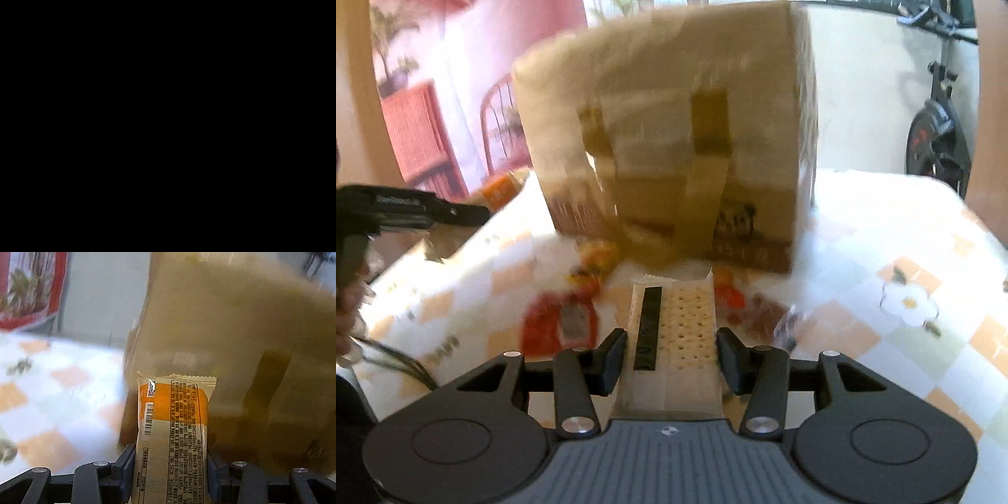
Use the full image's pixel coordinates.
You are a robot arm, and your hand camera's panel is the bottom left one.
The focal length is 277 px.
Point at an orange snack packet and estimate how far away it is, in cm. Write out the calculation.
Pixel: (171, 431)
Edge pixels: (136, 450), (207, 453)
Span in the image = sqrt((207 - 136)**2 + (453 - 450)**2) = 71 px
Actual span ~ 3.4 cm
Depth = focal length * actual span / span in the image = 277 * 3.4 / 71 = 13.3 cm
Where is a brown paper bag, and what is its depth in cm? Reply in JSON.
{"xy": [263, 341], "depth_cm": 22.5}
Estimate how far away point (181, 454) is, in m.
0.129
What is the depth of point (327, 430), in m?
0.283
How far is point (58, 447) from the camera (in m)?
0.278
